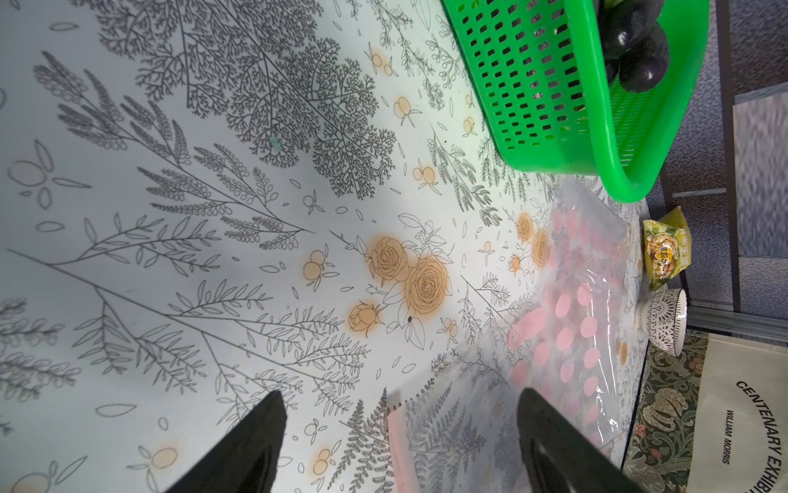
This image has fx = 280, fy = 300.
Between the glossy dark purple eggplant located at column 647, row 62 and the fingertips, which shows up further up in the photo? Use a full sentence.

The glossy dark purple eggplant located at column 647, row 62 is further up in the photo.

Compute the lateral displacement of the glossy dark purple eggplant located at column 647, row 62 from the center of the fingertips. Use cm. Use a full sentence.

Measured left/right from the fingertips, the glossy dark purple eggplant located at column 647, row 62 sits 23.9 centimetres to the right.

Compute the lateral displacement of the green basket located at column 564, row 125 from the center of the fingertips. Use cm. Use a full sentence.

Measured left/right from the fingertips, the green basket located at column 564, row 125 sits 11.2 centimetres to the right.

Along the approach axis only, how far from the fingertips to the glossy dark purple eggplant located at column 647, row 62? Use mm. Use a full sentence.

The glossy dark purple eggplant located at column 647, row 62 lies ahead of the gripper tips, along the gripper axis, by 248 millimetres.

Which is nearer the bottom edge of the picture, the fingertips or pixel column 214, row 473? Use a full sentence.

Pixel column 214, row 473 is closer to the bottom edge than the fingertips.

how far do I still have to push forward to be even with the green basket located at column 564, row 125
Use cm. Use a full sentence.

For the fingertips to be even with the green basket located at column 564, row 125, the arm must advance 13.7 centimetres.

